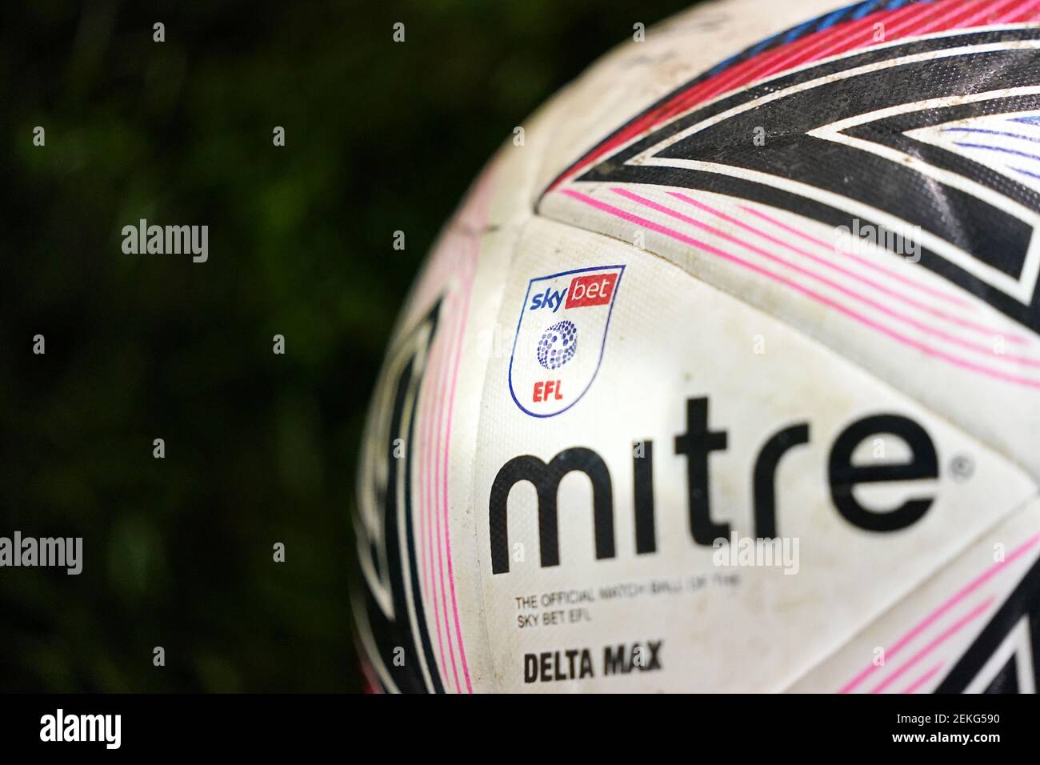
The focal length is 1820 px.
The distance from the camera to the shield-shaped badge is 29 centimetres.
